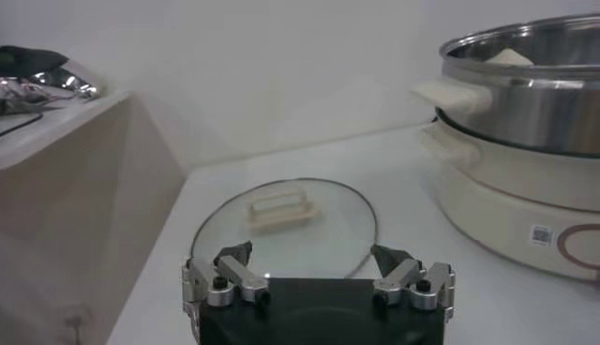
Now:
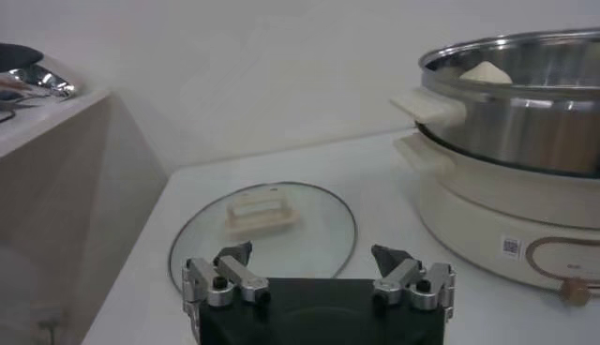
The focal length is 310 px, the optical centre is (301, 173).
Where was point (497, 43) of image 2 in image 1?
[520, 30]
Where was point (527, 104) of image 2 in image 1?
[556, 86]
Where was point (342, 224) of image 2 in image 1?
[362, 218]
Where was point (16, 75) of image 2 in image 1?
[42, 78]
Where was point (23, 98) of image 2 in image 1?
[49, 101]
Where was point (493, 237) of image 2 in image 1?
[521, 226]
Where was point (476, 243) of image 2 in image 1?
[503, 233]
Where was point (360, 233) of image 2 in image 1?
[381, 227]
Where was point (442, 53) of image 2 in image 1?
[462, 42]
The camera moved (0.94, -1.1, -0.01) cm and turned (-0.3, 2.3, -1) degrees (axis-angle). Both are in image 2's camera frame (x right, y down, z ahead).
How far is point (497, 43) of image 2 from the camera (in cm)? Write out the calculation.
In image 1: (520, 30)
Lens distortion: small
With the camera's turn undone = (520, 30) rotated by (0.3, -2.3, 1) degrees = (505, 36)
Parallax in x = 505 - 497 = 8 px, too small to triangulate
Estimated depth ≈ 43.3 cm
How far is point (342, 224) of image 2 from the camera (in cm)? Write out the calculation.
In image 1: (362, 218)
Lens distortion: small
With the camera's turn undone = (362, 218) rotated by (0.3, -2.3, 1) degrees = (348, 217)
Parallax in y = 217 - 224 = -7 px, too small to triangulate
Estimated depth ≈ 46.5 cm
